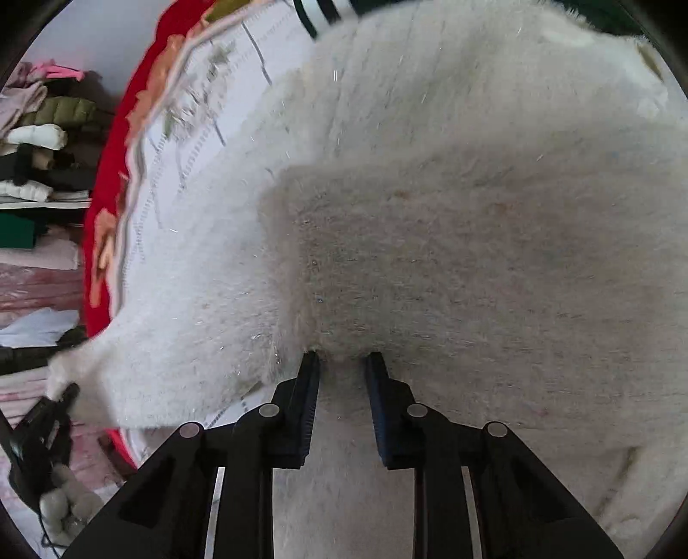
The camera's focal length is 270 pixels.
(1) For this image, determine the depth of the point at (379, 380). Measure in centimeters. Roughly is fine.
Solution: The camera is 8 cm from the point at (379, 380).
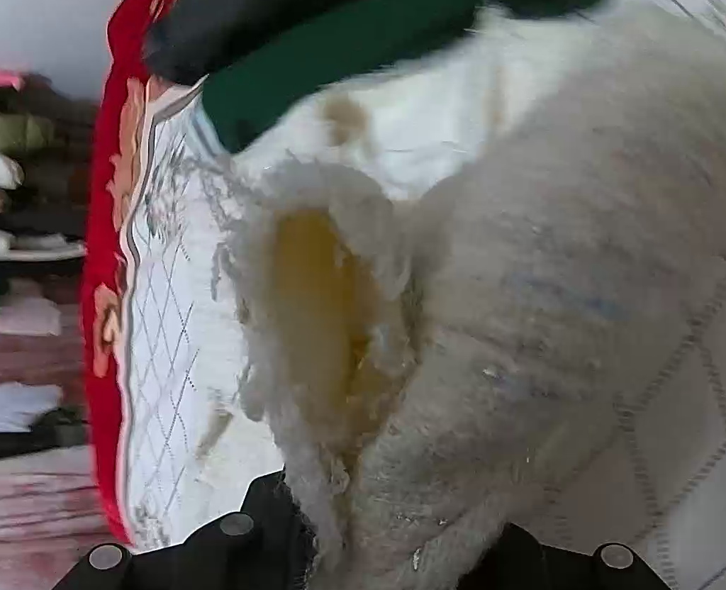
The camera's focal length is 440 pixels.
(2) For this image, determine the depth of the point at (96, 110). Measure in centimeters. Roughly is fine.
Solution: The camera is 159 cm from the point at (96, 110).
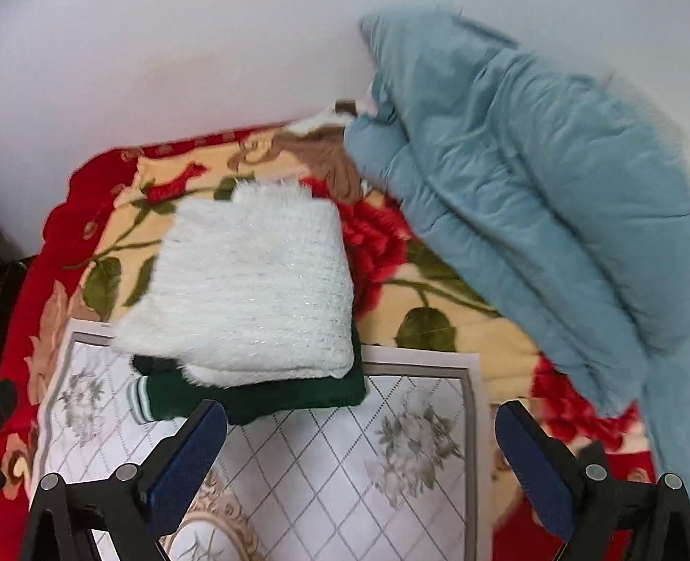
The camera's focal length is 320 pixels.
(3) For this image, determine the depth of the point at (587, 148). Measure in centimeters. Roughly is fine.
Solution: The camera is 38 cm from the point at (587, 148).
